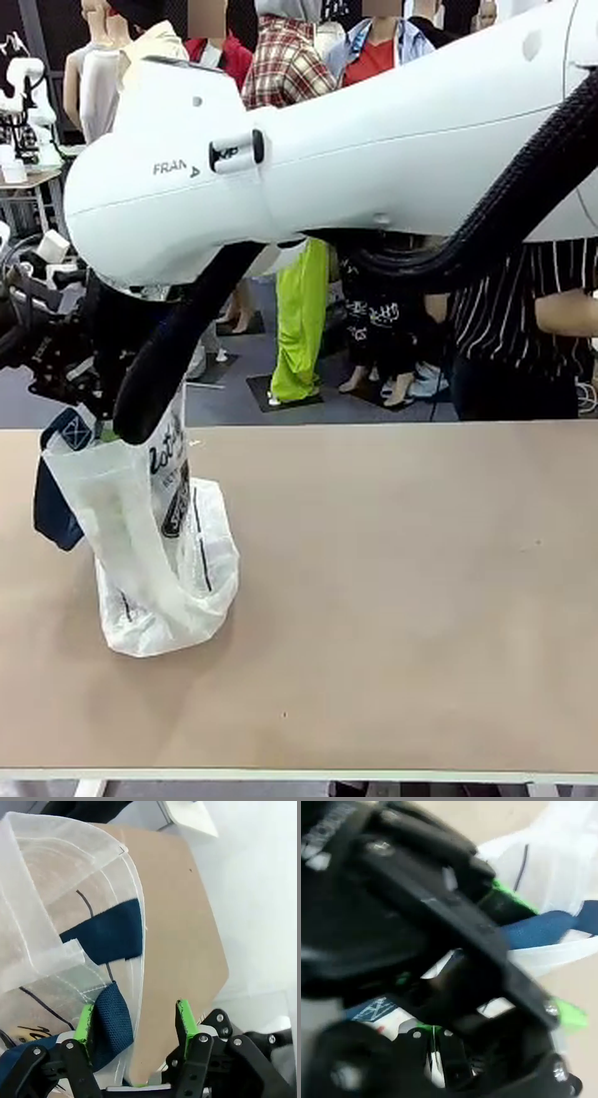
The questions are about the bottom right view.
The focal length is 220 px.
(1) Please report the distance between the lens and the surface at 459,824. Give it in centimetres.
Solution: 32.9 centimetres.
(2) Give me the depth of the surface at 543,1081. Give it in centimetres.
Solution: Close to 6.9 centimetres.
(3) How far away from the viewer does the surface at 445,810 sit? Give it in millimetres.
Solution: It's roughly 329 millimetres from the lens.
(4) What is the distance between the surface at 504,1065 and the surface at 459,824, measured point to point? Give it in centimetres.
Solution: Straight line: 35.1 centimetres.
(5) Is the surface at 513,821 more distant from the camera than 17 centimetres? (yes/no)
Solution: yes
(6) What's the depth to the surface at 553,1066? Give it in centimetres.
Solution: Close to 7.4 centimetres.
